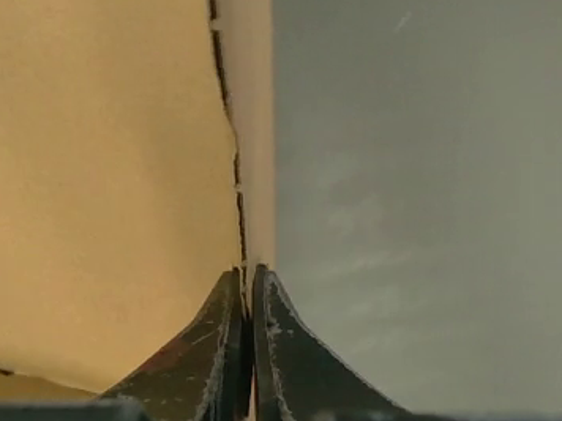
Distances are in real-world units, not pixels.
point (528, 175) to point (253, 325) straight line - 35.5 centimetres
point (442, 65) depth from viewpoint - 40.7 centimetres
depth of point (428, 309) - 41.9 centimetres
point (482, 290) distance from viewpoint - 42.2 centimetres
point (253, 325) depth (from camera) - 11.1 centimetres
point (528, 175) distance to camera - 41.9 centimetres
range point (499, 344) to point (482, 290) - 4.0 centimetres
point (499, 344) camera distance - 42.6 centimetres
